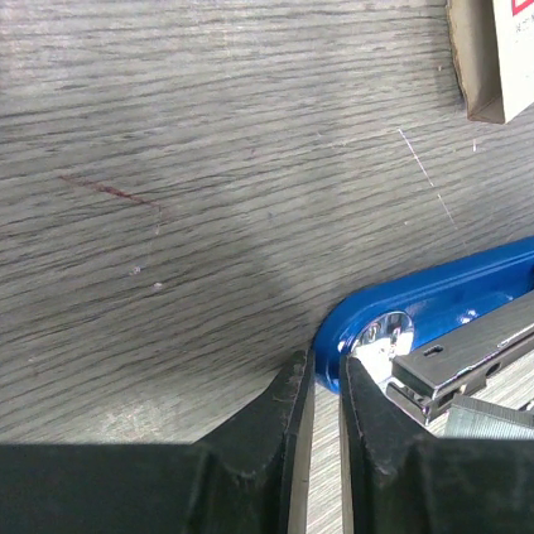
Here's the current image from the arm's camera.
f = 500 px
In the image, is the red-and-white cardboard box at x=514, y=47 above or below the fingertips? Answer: above
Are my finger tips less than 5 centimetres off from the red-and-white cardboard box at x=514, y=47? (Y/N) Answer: N
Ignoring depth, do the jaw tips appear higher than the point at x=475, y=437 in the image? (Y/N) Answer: Y
